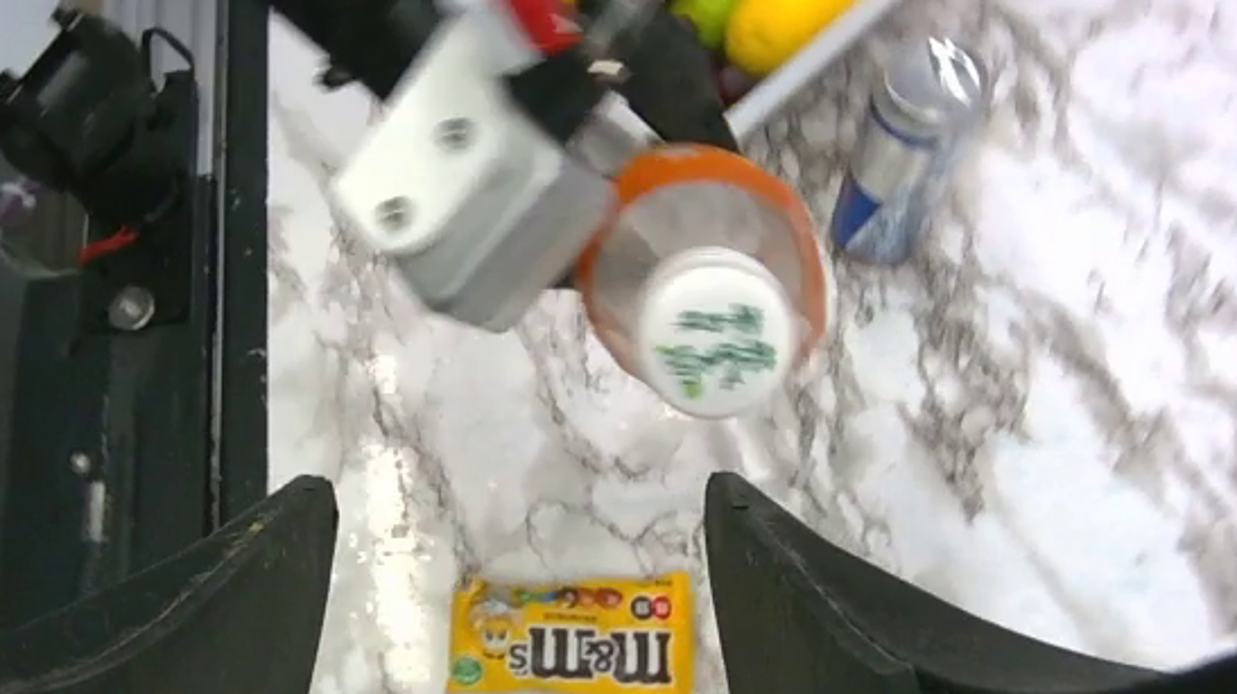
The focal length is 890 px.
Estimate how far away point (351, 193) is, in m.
0.184
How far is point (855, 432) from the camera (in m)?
0.482
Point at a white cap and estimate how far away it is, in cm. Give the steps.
Location: (720, 328)
Opposite edges: (676, 408), (751, 259)
Span in the image = √((751 − 676)² + (408 − 259)²) = 167 px
Actual span ≈ 3.2 cm
Depth = focal length × actual span ÷ span in the image = 890 × 3.2 ÷ 167 = 17.1 cm
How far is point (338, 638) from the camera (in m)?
0.473
